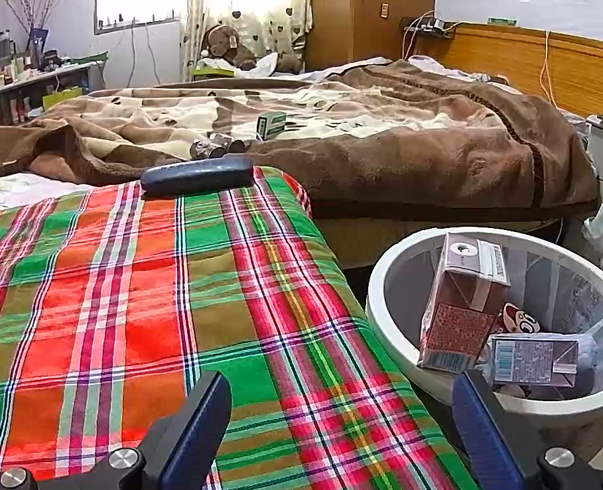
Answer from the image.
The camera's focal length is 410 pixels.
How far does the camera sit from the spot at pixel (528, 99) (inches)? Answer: The camera sees the spot at pixel (528, 99) at a depth of 43.2 inches.
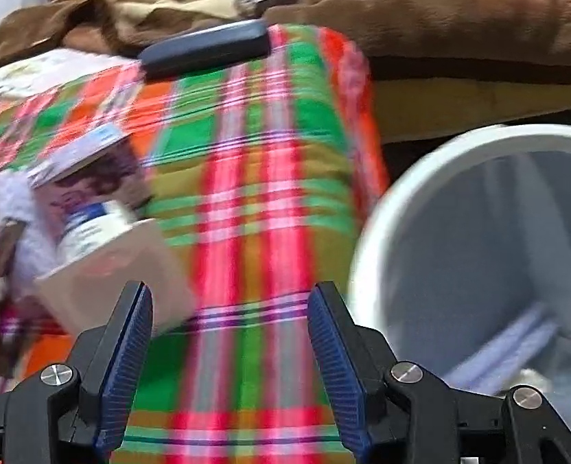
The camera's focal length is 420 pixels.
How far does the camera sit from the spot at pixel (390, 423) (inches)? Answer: The camera sees the spot at pixel (390, 423) at a depth of 2.9 inches.
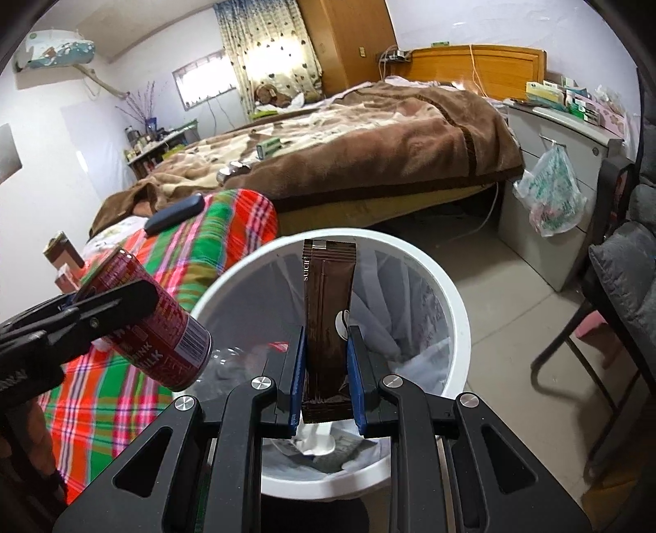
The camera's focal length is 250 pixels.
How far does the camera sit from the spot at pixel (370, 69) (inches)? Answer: The camera sees the spot at pixel (370, 69) at a depth of 60.5 inches.
